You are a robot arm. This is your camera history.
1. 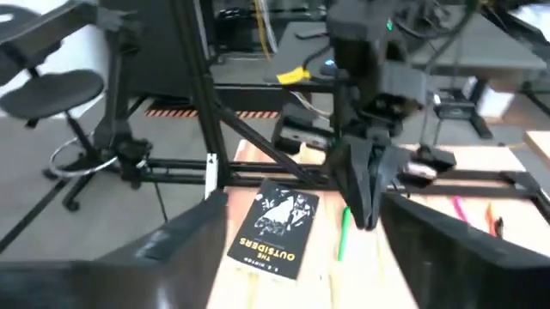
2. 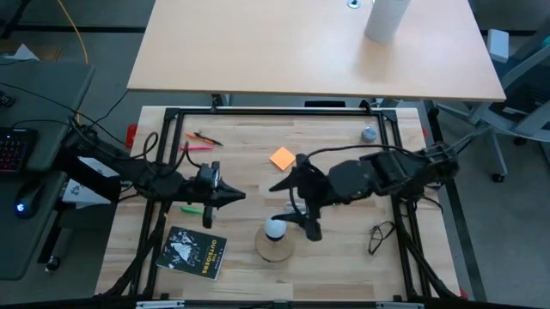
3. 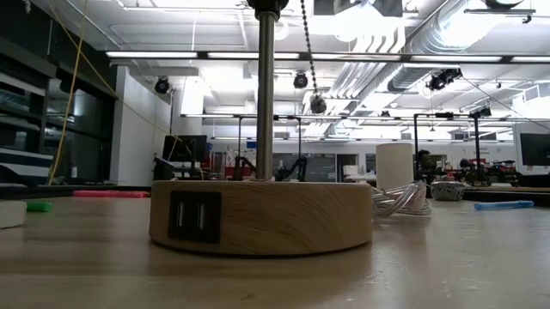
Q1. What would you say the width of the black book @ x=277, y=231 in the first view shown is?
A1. 0.136 m.

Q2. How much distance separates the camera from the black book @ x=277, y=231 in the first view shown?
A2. 0.577 m.

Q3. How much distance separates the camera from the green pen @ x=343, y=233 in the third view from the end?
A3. 0.580 m.

